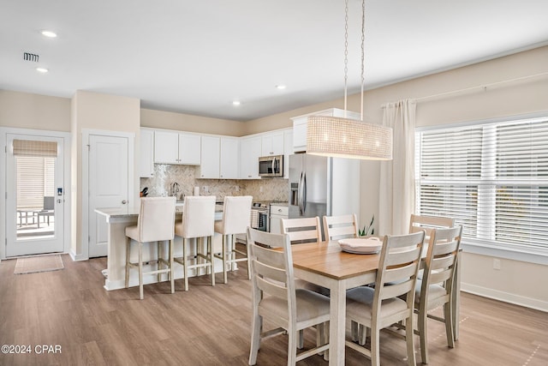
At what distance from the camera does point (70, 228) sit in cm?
596

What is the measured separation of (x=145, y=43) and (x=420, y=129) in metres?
3.52

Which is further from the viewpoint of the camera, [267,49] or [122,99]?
[122,99]

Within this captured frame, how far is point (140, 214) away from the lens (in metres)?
3.73

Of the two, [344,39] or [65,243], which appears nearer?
[344,39]

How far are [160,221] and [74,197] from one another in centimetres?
253

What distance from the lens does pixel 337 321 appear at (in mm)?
1961

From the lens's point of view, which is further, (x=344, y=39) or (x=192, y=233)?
(x=192, y=233)

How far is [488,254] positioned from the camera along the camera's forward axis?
12.8 feet

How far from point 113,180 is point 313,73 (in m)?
3.73

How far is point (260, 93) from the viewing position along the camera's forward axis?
554cm

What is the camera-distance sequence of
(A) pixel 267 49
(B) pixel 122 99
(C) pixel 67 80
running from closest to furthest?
(A) pixel 267 49 → (C) pixel 67 80 → (B) pixel 122 99

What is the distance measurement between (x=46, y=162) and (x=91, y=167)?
0.95 m

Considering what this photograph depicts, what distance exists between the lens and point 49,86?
203 inches

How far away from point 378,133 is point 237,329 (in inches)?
81.1

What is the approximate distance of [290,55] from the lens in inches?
152

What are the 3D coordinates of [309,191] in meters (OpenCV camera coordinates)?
(0.54, 0.13, 5.14)

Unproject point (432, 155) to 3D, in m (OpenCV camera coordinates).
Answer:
(2.08, -0.36, 4.45)

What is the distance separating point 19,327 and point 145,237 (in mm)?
1322

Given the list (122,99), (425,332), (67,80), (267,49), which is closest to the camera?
(425,332)

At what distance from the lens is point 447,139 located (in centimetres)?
429

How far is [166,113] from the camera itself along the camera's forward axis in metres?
6.89

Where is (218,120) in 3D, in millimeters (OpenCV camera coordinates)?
(-1240, -1403, 7613)
